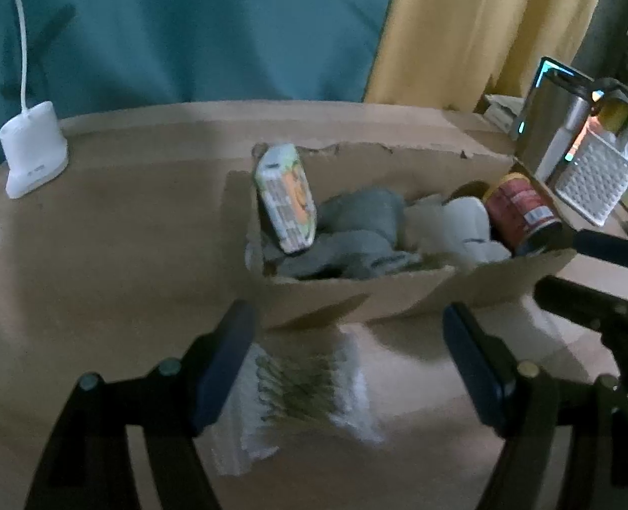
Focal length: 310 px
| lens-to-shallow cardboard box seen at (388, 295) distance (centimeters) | 17.0 |
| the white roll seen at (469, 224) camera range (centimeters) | 23.0 |
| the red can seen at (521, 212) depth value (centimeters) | 20.7 |
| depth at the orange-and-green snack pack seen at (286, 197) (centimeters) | 19.0 |
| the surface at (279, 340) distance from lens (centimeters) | 19.7 |
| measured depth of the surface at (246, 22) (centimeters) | 31.8 |
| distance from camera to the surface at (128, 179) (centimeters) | 28.3 |
